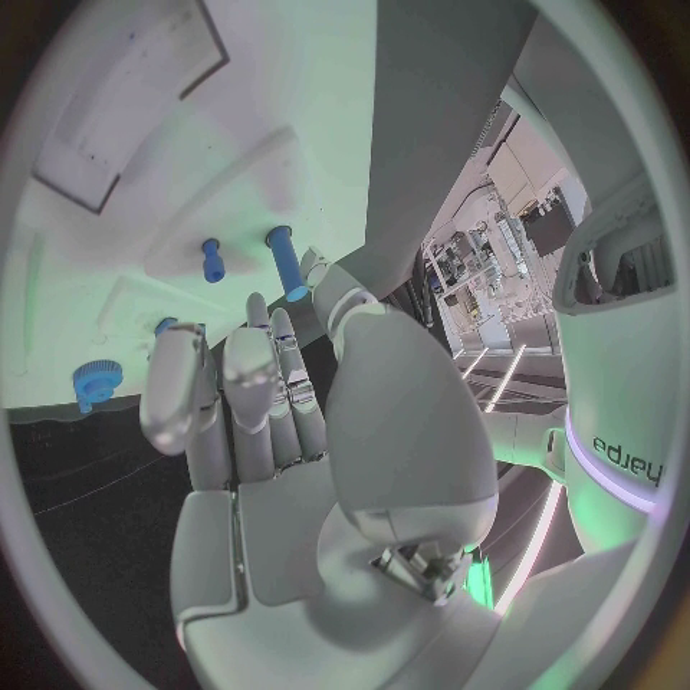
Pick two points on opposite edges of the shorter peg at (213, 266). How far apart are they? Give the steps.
Physical size ~ 2.4 cm
Edge pixels: (209, 239), (216, 282)
Size in pixels = sqrt((216 - 209)**2 + (282 - 239)**2) = 44 px
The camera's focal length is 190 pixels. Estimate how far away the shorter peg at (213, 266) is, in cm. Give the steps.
Depth = focal length * physical size / size in pixels = 190 * 2.4 / 44 = 10.4 cm
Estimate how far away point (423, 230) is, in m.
0.300
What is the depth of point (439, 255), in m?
2.967
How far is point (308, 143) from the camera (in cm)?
8.5
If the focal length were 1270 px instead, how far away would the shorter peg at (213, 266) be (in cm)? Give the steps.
Depth = focal length * physical size / size in pixels = 1270 * 2.4 / 44 = 69.3 cm
